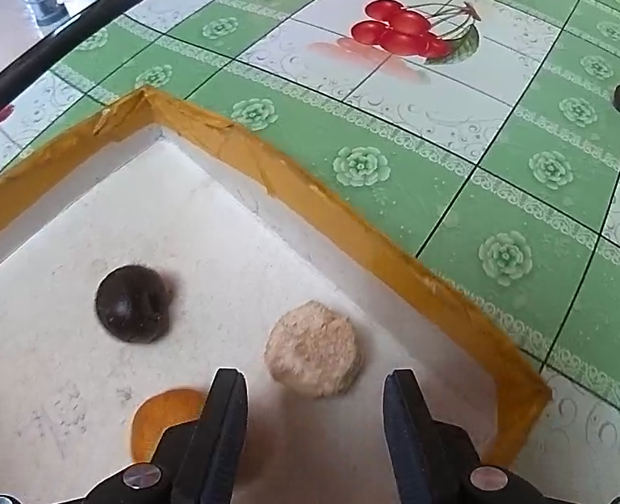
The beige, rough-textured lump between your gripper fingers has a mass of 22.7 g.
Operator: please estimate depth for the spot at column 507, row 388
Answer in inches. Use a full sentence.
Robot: The depth at the spot at column 507, row 388 is 4.5 inches.
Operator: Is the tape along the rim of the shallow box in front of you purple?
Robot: No, it's yellowish-brown.
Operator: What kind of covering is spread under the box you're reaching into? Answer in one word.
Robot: Tablecloth
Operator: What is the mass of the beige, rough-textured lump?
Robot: The beige, rough-textured lump has a mass of 22.7 g.
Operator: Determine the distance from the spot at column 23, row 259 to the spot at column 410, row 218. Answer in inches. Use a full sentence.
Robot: Going straight from the spot at column 23, row 259 to the spot at column 410, row 218 covers 6.2 inches.
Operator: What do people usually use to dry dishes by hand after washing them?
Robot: A dish towel
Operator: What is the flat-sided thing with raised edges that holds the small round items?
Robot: A shallow box or tray
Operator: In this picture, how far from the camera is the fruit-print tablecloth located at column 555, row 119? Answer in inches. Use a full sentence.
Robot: The distance between the camera and the fruit-print tablecloth located at column 555, row 119 comes out to 8.2 inches.
